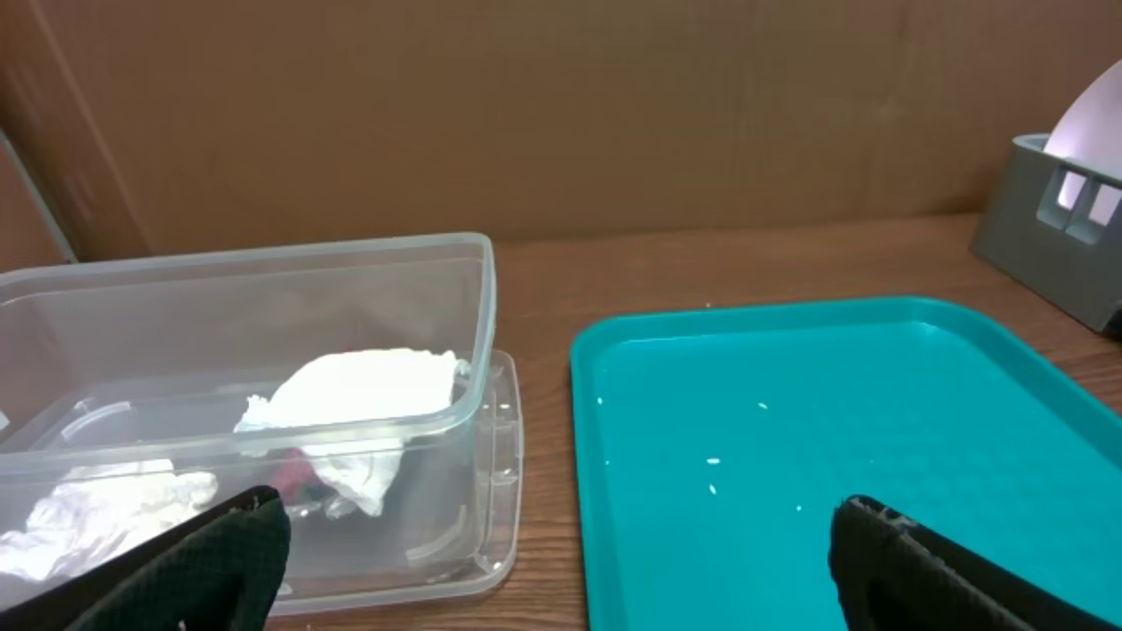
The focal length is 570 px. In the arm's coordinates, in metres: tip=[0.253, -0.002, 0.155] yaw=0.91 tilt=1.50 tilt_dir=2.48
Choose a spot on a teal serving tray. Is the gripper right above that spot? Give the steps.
Teal serving tray: at (761, 411)
Going straight down, the gripper lands: below the image
Offset right in the image ≈ 0.118 m
Offset up in the image ≈ 0.211 m
Image right, in the arm's axes = (cos(yaw), sin(yaw)) = (cos(0.91), sin(0.91)) = (0.614, 0.790)
Image up, in the arm's axes = (-sin(yaw), cos(yaw)) = (-0.790, 0.614)
Move = offset right · image right + offset up · image up = 0.118 · (0.614, 0.790) + 0.211 · (-0.790, 0.614) = (-0.094, 0.223) m
New position = tip + move = (0.253, -0.002) + (-0.094, 0.223) = (0.159, 0.221) m
Length of the move = √((-0.094)² + 0.223²) = 0.242 m
Lined up (within 0.02 m)? 0.242 ≥ 0.02, so no
